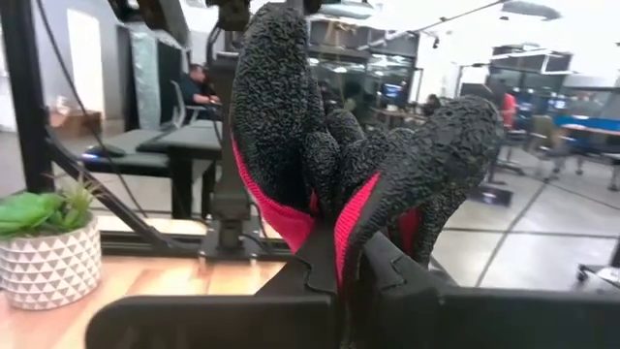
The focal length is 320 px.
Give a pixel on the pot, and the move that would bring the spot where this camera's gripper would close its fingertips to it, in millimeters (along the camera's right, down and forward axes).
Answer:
(48,257), offset (-399, 104, 357)

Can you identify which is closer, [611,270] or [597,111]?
[611,270]

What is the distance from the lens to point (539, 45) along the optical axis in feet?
16.36

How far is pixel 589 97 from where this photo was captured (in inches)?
199.51

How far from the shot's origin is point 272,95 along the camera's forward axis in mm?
92

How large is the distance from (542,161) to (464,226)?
11.613 feet

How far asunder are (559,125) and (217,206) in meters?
6.51

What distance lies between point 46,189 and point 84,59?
524.8 centimetres

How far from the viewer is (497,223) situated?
3.33 metres

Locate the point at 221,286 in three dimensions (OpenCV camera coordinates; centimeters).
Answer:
(-16.3, 20.9, 59.1)

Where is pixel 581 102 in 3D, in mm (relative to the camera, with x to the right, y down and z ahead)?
(4530, -1217, 5111)

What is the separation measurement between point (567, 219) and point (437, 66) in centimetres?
312.0

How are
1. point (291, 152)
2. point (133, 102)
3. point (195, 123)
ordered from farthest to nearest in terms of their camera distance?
point (133, 102)
point (195, 123)
point (291, 152)

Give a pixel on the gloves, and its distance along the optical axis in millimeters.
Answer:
(362, 209), 74 millimeters

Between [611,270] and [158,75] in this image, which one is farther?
[158,75]

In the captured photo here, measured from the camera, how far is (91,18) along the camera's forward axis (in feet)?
14.80

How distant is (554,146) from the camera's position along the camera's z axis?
537.8 cm

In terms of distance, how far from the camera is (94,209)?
0.61 meters

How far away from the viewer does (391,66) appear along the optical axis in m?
5.61
